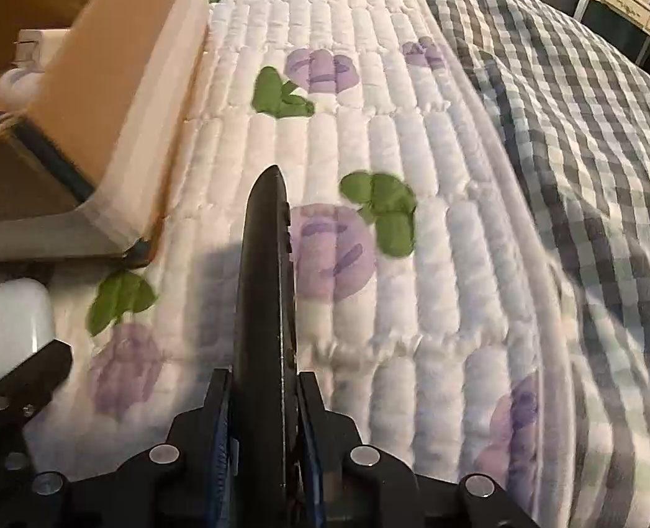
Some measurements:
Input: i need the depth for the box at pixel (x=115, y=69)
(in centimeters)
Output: 9.8 cm
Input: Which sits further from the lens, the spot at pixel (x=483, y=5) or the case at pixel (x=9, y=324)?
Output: The spot at pixel (x=483, y=5)
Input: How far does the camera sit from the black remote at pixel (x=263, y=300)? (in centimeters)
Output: 10.7 cm
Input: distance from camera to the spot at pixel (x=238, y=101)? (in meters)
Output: 0.188 m
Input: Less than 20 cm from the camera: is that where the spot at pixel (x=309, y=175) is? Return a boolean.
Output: True
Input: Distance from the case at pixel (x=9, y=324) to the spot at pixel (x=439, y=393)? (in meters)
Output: 0.158 m
